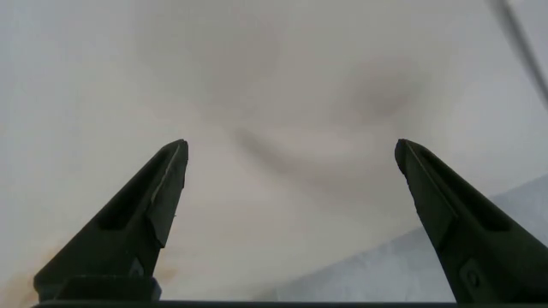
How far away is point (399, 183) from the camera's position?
0.321m
